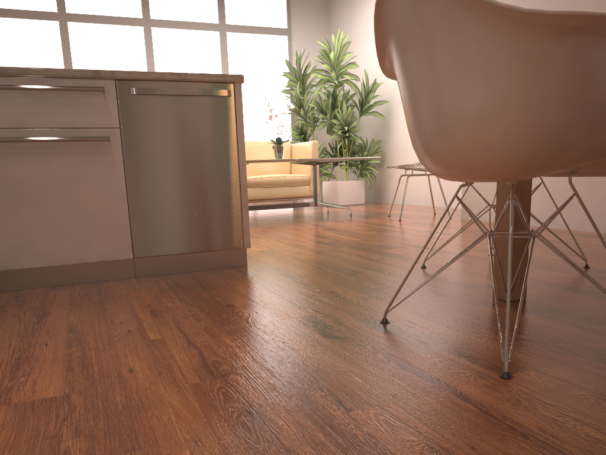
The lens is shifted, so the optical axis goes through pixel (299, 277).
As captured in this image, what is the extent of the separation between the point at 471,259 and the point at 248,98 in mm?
5812

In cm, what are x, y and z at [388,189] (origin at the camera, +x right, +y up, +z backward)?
(116, 116, -679)

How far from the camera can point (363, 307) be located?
5.69 ft

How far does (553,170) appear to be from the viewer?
1188mm

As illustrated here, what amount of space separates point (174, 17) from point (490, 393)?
24.0 feet

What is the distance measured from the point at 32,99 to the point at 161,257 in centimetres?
83

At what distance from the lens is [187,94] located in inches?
91.3

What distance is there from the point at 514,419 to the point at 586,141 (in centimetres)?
63

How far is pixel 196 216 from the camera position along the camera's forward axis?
2.44 meters

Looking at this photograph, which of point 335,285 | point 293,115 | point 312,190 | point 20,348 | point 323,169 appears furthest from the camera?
point 293,115

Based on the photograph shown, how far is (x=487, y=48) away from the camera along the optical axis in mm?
1058

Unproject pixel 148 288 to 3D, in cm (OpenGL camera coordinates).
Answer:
(-62, -4, -216)

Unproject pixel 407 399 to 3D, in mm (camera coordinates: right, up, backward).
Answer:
(215, -240, -1039)

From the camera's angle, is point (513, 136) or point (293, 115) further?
point (293, 115)

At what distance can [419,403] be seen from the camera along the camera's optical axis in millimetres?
1018

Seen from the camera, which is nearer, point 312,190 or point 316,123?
point 312,190

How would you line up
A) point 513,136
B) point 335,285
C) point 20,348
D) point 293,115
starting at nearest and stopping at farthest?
point 513,136 → point 20,348 → point 335,285 → point 293,115

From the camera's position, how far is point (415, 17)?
115cm

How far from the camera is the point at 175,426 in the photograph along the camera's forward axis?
3.16 feet

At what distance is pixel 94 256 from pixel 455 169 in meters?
1.67

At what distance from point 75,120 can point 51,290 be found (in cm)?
72

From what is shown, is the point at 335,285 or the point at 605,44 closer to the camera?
the point at 605,44

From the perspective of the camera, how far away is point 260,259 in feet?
9.16
